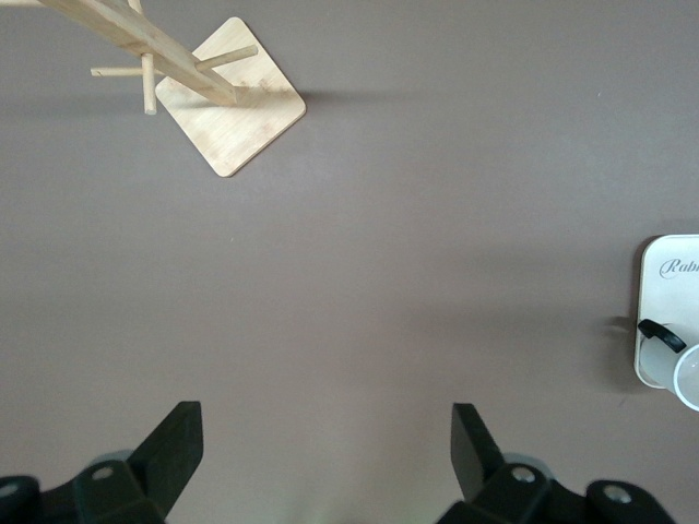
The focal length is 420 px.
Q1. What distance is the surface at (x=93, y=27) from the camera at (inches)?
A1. 12.6 in

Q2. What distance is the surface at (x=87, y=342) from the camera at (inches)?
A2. 26.0 in

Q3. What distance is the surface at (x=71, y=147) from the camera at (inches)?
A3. 24.3 in

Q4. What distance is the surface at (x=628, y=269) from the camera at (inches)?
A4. 23.1 in

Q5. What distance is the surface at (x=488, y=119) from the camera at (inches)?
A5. 22.5 in

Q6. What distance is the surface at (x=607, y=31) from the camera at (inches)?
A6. 21.5 in

